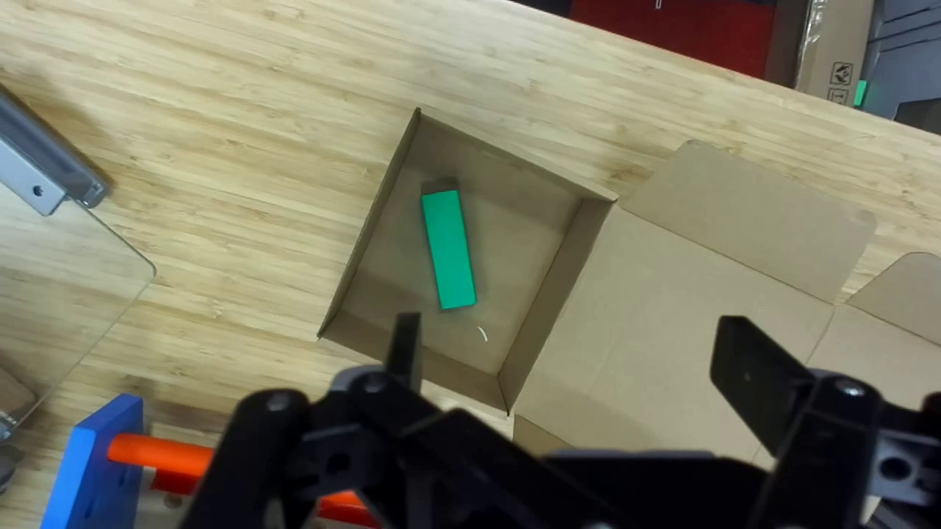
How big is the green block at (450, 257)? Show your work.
True size ≈ 9.0 cm
Edges: (438, 192), (459, 307)
Size in the image = sqrt((459 - 438)^2 + (307 - 192)^2) = 117 px
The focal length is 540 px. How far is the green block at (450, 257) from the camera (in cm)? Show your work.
Depth = focal length * true size / size in the image = 540 * 9.0 / 117 = 41.5 cm
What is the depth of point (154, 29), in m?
0.389
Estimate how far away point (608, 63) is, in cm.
41.5
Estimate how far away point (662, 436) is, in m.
0.363
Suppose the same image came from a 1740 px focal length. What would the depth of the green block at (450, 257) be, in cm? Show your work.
Depth = focal length * true size / size in the image = 1740 * 9.0 / 117 = 133.8 cm
